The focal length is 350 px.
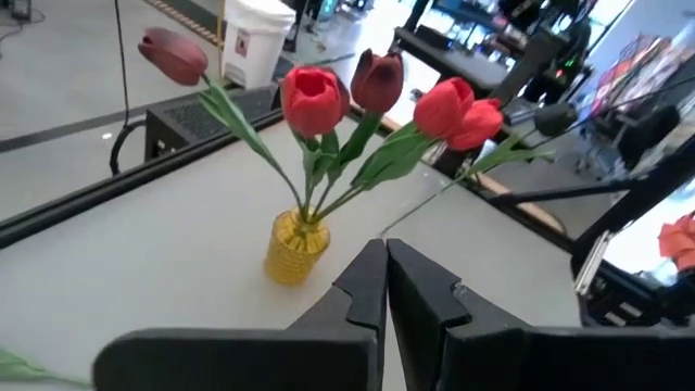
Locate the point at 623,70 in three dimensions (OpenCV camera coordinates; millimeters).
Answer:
(3581, -1686, 4558)

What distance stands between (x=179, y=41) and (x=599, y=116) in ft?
15.743

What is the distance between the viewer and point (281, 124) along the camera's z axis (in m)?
0.756

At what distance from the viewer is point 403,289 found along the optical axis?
0.085 m

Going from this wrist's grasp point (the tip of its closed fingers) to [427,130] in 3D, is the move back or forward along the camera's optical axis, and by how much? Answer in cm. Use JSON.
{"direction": "forward", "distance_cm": 15.4}

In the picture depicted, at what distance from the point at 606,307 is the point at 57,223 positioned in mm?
1090

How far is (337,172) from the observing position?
332 mm

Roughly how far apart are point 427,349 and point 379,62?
202 mm

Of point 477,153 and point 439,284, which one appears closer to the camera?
point 439,284

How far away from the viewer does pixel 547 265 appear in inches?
29.98

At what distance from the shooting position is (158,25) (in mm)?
2800

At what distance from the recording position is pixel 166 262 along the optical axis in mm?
413

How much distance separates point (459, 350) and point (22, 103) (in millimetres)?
2270

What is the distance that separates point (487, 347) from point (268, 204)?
0.533 m

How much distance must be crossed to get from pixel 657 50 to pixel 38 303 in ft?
19.577

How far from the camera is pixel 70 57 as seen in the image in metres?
2.043

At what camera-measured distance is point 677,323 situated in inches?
31.10

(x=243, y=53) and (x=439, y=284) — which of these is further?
(x=243, y=53)

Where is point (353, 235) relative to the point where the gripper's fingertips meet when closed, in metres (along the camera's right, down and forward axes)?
(-0.005, 0.041, 0.473)

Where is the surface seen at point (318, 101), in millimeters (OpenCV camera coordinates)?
(-16, -48, 175)

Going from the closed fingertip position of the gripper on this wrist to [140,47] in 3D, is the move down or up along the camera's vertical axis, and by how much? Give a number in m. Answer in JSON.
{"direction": "up", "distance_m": 0.125}

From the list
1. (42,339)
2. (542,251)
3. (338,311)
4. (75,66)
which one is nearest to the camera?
(338,311)

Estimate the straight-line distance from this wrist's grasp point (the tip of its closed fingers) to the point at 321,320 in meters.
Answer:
0.051

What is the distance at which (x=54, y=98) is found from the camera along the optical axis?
1747 mm

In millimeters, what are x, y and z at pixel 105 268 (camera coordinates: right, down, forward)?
(-265, 76, 379)

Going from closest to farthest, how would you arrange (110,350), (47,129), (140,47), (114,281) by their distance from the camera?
(110,350), (140,47), (114,281), (47,129)

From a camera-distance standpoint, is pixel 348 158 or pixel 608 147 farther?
pixel 608 147
